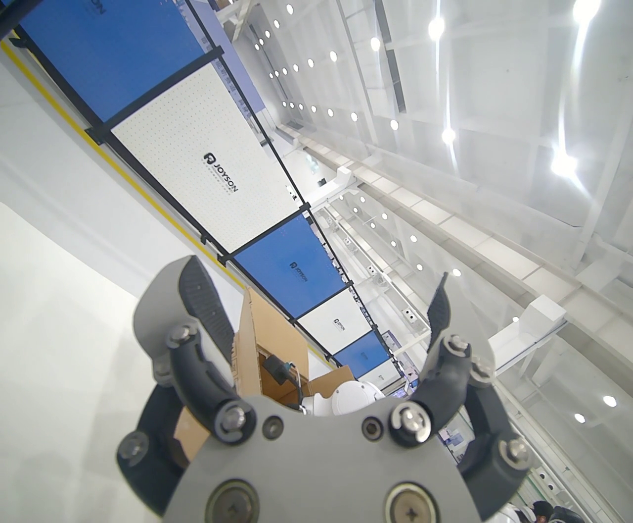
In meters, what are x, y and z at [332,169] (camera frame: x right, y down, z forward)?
(0.512, -4.887, 12.564)

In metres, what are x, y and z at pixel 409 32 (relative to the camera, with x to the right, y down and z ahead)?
(2.655, -7.012, 6.792)

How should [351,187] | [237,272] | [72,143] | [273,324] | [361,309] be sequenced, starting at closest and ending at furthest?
[273,324] → [72,143] → [237,272] → [361,309] → [351,187]

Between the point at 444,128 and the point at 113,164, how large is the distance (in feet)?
30.31

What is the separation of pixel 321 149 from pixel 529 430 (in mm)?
15297

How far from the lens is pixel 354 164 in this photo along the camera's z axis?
1232.9cm

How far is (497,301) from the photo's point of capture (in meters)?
7.88

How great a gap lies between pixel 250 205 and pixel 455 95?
810.7cm

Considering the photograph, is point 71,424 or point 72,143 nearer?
point 71,424

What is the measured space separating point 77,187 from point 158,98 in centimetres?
99.5

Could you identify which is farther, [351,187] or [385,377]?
[351,187]

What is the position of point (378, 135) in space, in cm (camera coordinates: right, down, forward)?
(244.8, -556.7, 1034.7)

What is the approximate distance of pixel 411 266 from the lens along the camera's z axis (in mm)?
11122

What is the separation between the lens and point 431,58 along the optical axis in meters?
6.80

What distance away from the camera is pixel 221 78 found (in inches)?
72.90

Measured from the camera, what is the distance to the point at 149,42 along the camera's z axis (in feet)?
5.21

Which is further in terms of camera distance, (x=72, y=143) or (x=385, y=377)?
(x=385, y=377)

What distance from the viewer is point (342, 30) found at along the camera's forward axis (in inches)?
331.55

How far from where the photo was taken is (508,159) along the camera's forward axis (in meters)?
6.91

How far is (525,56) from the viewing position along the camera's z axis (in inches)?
200.12

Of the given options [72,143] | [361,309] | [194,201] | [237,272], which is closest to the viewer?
[72,143]

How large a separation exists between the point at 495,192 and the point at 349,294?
7.21 metres

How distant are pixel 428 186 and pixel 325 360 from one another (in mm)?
8349
